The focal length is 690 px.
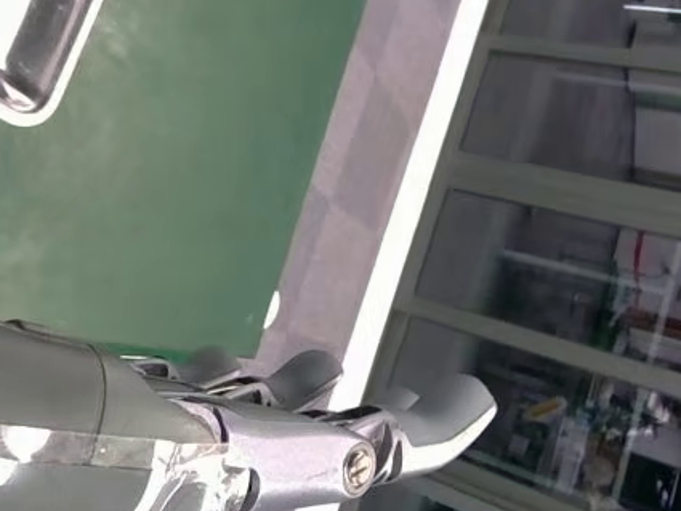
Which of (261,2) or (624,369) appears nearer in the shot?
(261,2)

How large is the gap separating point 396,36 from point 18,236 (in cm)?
194.6

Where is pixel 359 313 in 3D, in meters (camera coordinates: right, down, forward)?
(0.065, 0.200, 2.442)

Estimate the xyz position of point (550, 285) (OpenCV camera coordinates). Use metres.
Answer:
(0.770, 0.110, 2.581)

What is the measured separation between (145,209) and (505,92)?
2.519m

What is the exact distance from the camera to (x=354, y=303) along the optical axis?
239.6 cm

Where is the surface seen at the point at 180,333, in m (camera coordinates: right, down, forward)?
(-0.131, 0.064, 0.561)

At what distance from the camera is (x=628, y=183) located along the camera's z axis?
249.3cm

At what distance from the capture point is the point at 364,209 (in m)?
2.293

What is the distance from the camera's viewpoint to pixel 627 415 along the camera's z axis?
94.85 inches

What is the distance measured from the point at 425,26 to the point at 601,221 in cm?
95.7

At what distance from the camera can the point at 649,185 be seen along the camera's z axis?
2.547 metres

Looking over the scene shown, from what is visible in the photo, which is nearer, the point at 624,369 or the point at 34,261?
the point at 34,261

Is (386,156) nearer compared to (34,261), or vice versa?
(34,261)

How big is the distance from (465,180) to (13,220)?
2419mm

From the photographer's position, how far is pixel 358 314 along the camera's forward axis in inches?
96.27

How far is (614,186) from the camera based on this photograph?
2.488 metres

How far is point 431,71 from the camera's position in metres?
2.462

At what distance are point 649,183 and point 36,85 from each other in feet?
8.512

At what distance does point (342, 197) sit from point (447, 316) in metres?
0.747

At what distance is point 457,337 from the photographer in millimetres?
2661
